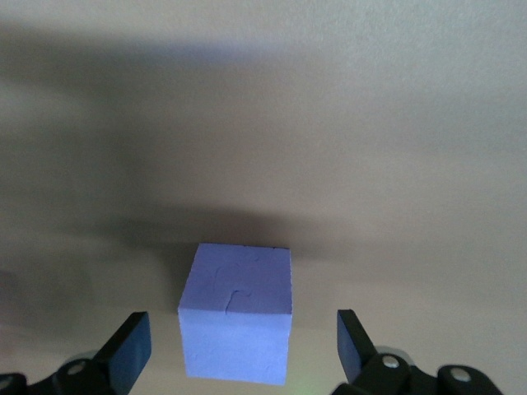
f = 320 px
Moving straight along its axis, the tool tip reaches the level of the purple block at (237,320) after 0.5cm.
